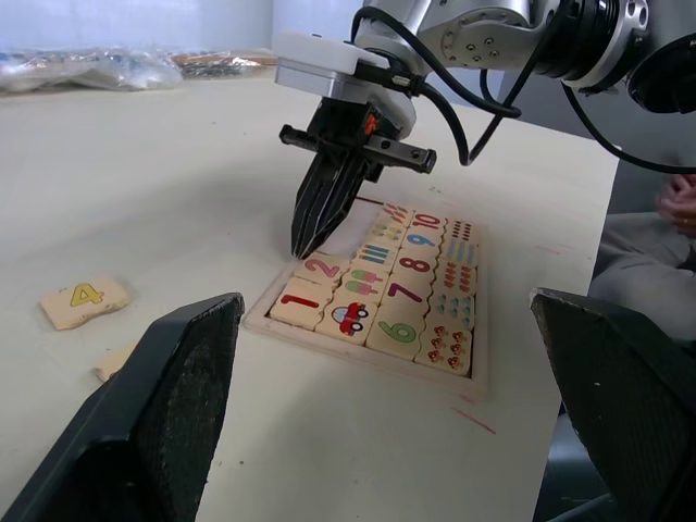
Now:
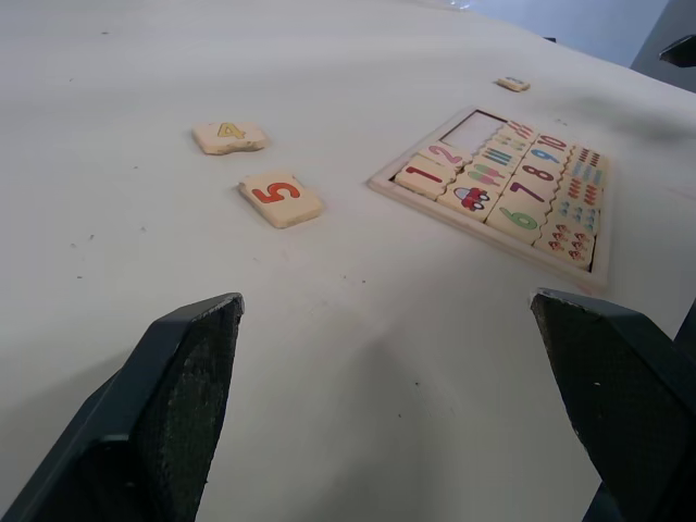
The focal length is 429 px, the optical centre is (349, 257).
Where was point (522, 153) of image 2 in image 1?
[398, 243]
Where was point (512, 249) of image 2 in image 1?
[394, 371]
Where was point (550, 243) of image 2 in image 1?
[430, 353]
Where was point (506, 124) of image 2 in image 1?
[382, 209]
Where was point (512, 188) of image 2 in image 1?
[390, 292]
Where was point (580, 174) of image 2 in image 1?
[454, 255]
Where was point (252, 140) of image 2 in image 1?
[112, 302]
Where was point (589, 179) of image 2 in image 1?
[463, 259]
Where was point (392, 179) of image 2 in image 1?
[267, 315]
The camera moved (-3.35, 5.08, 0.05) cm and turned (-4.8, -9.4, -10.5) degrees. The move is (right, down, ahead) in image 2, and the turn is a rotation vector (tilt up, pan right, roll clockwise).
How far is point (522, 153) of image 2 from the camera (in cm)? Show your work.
Same point in image 1: (398, 243)
Lens distortion: small
Without the rotation = (398, 243) rotated by (4.8, 9.4, 10.5) degrees = (477, 222)
Disparity in y = 222 - 153 = 69 px
Pixels from centre = 222 - 257 = -35 px
Depth = (focal length × move down - pixels from centre × move ahead) / disparity = (429 × 5.08 - (-35) × 0.05) / 69 = (2179.32 - (-1.75)) / 69 = 2181.07 / 69 = 31.6 cm
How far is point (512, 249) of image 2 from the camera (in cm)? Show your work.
Same point in image 1: (394, 371)
Lens distortion: small
Without the rotation = (394, 371) rotated by (4.8, 9.4, 10.5) degrees = (446, 349)
Disparity in y = 349 - 249 = 100 px
Pixels from centre = 349 - 257 = 92 px
Depth = (focal length × move down - pixels from centre × move ahead) / disparity = (429 × 5.08 - 92 × 0.05) / 100 = (2179.32 - 4.6) / 100 = 2174.72 / 100 = 21.7 cm
